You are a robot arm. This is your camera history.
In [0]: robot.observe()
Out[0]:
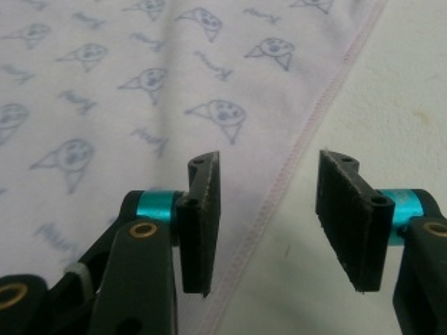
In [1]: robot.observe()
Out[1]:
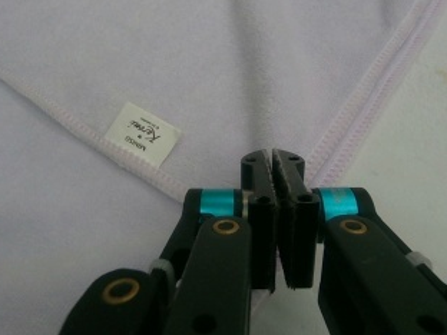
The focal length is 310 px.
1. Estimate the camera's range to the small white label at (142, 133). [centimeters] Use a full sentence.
From the lens, the small white label at (142, 133) is about 13.8 centimetres away.
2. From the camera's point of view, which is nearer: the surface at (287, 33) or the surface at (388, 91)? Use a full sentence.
Depth-wise, of the surface at (287, 33) and the surface at (388, 91), the nearer is the surface at (388, 91).
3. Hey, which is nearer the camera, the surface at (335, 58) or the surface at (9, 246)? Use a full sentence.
Depth-wise, of the surface at (335, 58) and the surface at (9, 246), the nearer is the surface at (9, 246).
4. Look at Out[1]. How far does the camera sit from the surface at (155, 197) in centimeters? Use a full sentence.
The surface at (155, 197) lies at roughly 12.2 centimetres from the camera.
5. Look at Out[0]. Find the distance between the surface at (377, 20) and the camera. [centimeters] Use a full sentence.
The surface at (377, 20) lies at roughly 19.1 centimetres from the camera.
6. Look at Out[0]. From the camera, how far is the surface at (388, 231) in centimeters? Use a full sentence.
The z-distance from the camera to the surface at (388, 231) is 6.8 centimetres.
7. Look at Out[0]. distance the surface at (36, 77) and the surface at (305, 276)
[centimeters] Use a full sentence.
Measured in 3D, the distance from the surface at (36, 77) to the surface at (305, 276) is 18.1 centimetres.
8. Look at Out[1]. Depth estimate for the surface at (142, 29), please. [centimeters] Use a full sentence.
Looking through the camera, the surface at (142, 29) is about 17.4 centimetres away.
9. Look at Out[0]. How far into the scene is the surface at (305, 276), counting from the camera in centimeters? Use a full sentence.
Seen from the camera, the surface at (305, 276) lies at a depth of 11.0 centimetres.
